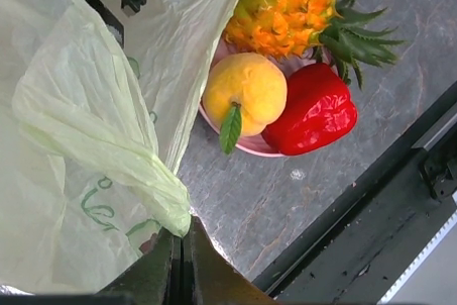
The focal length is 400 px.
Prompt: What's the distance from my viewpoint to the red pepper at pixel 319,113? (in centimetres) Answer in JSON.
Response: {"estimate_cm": 38}

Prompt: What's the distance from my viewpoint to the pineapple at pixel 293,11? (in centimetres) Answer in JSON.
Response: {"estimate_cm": 34}

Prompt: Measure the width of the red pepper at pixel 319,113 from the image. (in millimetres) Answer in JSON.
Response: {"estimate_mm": 92}

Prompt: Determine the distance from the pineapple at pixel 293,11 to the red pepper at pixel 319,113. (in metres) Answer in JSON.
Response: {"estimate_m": 0.10}

